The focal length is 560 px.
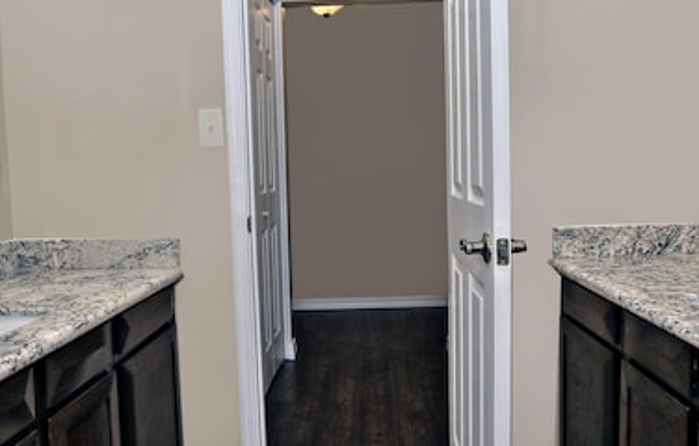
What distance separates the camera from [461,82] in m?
1.62

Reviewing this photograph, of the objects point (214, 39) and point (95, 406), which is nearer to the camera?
point (95, 406)

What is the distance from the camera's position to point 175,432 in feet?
6.53

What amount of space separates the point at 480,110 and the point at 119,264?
1369 millimetres

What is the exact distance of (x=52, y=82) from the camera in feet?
6.42

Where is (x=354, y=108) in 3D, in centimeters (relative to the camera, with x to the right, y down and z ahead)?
(4, -91, 440)

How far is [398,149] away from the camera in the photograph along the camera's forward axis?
14.6 feet

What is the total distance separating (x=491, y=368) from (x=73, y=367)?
982 mm

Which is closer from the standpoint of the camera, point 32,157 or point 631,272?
point 631,272

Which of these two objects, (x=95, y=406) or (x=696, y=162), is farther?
(x=696, y=162)

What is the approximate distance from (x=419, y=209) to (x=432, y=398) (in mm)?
1952

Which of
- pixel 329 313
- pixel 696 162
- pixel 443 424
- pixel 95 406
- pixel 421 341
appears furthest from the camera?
pixel 329 313

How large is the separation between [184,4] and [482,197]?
4.13ft

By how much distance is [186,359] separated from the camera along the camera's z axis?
2047mm

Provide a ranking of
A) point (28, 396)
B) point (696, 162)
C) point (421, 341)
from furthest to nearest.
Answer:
1. point (421, 341)
2. point (696, 162)
3. point (28, 396)

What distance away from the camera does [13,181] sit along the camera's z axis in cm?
199

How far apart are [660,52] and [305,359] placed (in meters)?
2.49

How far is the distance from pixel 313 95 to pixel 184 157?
257 centimetres

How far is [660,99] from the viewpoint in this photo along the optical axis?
1.85 m

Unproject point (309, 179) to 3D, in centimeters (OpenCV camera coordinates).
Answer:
(-32, -36, 449)

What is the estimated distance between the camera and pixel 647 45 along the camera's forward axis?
1.83 m

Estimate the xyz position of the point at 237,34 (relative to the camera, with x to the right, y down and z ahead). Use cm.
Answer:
(-39, -66, 193)

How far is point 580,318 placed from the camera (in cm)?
175
